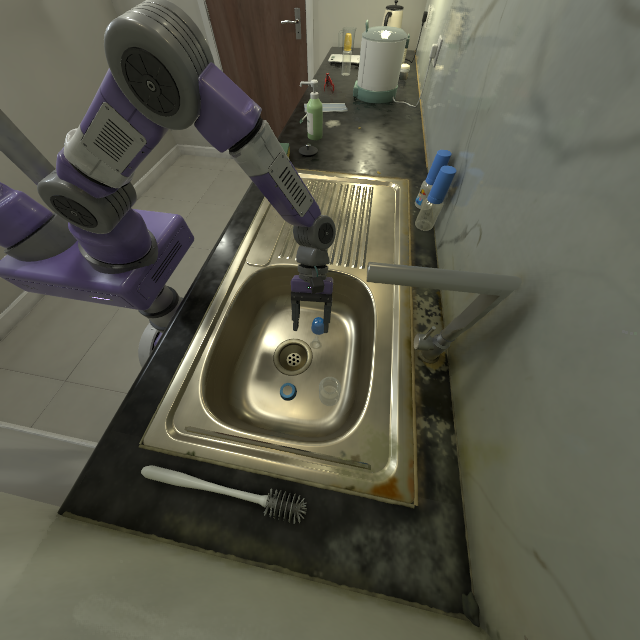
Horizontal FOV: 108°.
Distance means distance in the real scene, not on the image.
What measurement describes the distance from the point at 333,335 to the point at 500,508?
1.640 feet

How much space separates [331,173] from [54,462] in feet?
4.415

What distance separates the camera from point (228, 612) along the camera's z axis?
242mm

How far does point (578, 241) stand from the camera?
25.8 centimetres

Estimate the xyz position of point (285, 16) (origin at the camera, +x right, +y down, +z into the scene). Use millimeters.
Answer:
(-263, -2315, 1761)

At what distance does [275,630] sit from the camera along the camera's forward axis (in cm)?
23.1

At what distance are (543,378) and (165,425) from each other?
60.0 centimetres

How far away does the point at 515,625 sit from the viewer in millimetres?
262

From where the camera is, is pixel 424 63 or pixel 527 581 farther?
pixel 424 63

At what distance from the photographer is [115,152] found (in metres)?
0.349

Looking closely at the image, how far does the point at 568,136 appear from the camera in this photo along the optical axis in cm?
29.2

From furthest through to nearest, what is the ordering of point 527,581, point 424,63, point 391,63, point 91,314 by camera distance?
1. point 91,314
2. point 424,63
3. point 391,63
4. point 527,581

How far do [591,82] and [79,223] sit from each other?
82.4 centimetres

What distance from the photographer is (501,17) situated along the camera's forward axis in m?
0.512

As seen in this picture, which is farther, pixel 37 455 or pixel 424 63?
pixel 424 63

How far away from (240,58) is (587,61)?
9.147ft

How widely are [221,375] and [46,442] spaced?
3.733 feet

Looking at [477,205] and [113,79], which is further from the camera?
[477,205]

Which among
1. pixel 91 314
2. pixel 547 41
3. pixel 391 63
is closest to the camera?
pixel 547 41

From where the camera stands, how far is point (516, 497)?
28.6cm

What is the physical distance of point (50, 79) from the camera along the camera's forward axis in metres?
1.576

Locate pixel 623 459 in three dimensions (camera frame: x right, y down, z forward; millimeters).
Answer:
(251, 115, 191)

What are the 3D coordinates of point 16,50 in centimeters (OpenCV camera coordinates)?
(-185.4, -164.6, 141.0)
